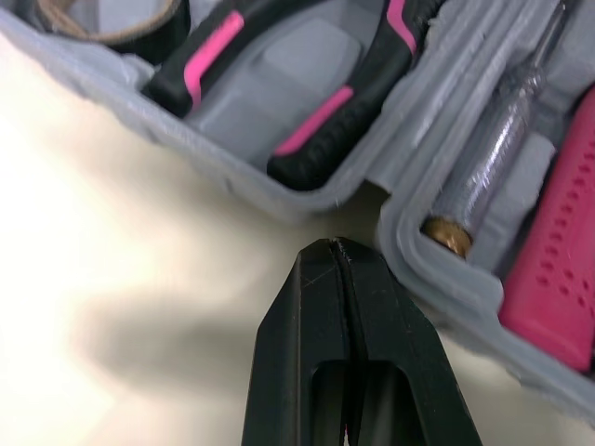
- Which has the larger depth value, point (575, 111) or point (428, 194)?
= point (575, 111)
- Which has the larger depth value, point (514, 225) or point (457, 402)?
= point (514, 225)
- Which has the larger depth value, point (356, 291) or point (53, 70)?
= point (53, 70)
